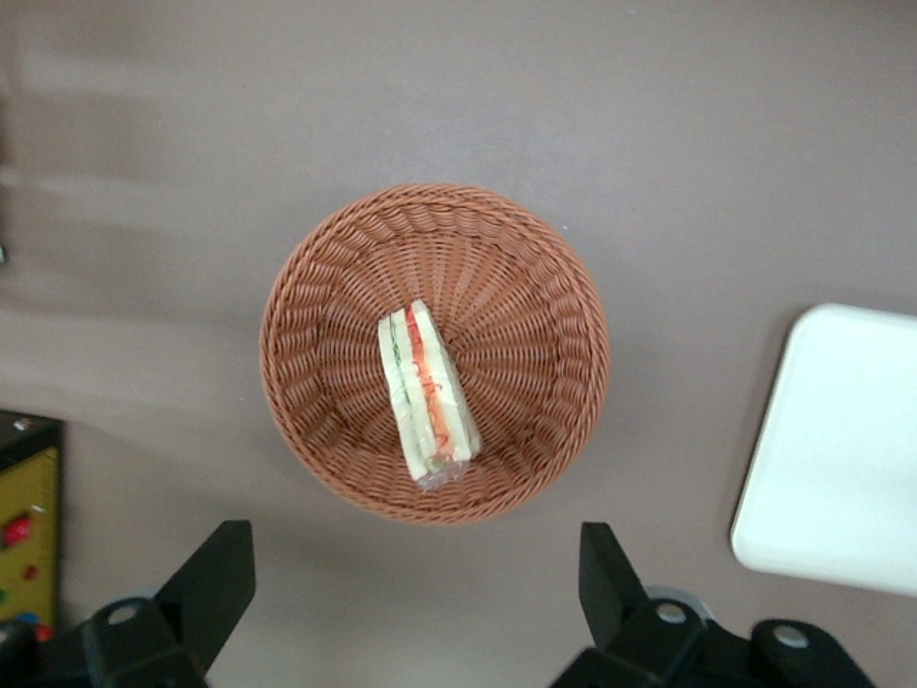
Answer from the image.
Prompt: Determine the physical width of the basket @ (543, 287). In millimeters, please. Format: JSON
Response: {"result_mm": 290}

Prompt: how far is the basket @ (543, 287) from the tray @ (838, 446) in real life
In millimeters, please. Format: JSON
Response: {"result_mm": 328}

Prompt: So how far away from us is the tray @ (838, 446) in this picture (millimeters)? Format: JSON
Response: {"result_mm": 530}

